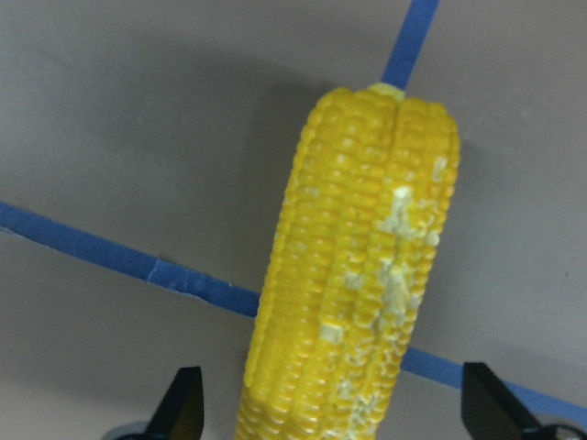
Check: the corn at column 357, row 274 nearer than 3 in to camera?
no
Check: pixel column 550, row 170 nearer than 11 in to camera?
yes
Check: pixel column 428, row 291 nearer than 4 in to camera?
no
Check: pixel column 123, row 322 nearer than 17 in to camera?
yes
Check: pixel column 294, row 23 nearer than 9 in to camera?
yes
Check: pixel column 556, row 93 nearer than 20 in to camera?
yes
